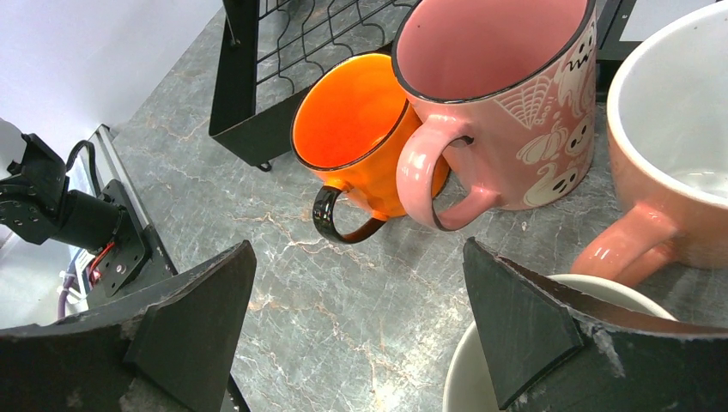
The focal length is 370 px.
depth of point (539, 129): 163 millimeters
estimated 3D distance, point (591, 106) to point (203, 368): 197 millimeters
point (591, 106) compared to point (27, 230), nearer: point (591, 106)
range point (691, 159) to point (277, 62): 420 millimeters
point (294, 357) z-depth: 276 millimeters
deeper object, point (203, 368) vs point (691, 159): point (691, 159)
